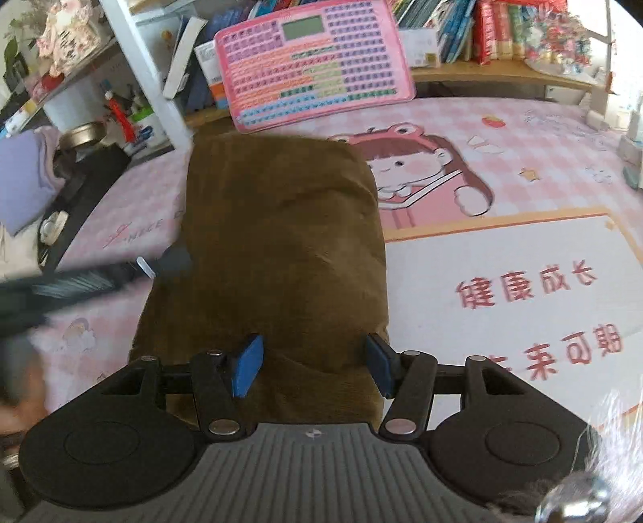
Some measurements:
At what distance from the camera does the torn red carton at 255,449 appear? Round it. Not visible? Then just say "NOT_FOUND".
NOT_FOUND
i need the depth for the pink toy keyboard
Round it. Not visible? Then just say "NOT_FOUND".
41 cm
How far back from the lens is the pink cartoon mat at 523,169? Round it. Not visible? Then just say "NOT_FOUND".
27 cm
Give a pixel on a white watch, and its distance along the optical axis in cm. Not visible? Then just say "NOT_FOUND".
NOT_FOUND
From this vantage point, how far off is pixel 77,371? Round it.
25 cm
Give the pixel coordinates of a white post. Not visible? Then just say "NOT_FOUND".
149,73
